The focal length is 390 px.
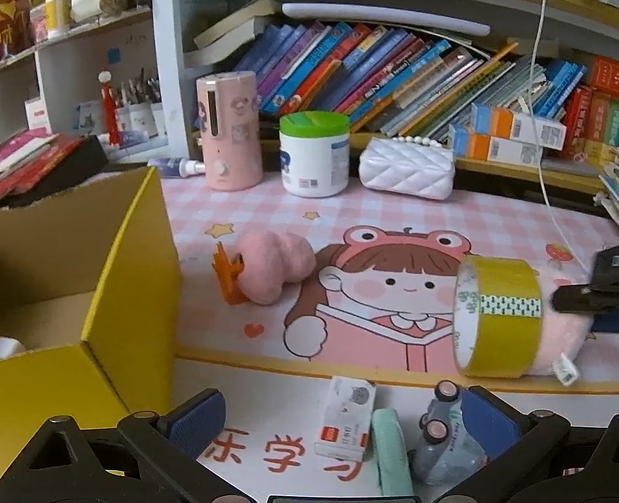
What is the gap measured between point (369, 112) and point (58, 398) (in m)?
0.59

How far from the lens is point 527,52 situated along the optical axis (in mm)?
501

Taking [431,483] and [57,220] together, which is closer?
[431,483]

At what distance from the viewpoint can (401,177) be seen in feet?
1.61

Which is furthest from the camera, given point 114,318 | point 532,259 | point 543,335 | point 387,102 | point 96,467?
point 387,102

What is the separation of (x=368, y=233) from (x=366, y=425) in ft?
0.84

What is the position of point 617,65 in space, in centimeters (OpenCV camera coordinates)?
(50.2, -34.2, 44.5)

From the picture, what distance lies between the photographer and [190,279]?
1.229 ft

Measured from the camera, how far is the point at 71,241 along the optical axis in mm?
329

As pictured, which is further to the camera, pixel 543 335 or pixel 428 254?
pixel 428 254

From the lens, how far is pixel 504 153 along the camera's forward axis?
52.7 centimetres

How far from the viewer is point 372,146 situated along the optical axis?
517 mm

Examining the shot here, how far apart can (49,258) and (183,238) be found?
0.538 feet

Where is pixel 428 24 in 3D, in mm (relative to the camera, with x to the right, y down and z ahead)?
(166, -346, 490)

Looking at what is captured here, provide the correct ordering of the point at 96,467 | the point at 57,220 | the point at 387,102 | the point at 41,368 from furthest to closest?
the point at 387,102
the point at 57,220
the point at 41,368
the point at 96,467

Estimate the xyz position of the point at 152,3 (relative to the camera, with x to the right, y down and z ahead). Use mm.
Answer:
(-256, -401, 489)

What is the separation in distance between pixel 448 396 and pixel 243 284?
19.4 cm

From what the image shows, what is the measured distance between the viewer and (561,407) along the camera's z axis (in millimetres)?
226

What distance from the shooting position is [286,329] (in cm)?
31.2

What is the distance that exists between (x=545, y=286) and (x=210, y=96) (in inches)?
17.44

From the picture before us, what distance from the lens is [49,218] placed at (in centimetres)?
31.2

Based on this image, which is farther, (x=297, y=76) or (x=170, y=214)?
(x=297, y=76)

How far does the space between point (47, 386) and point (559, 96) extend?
706 mm
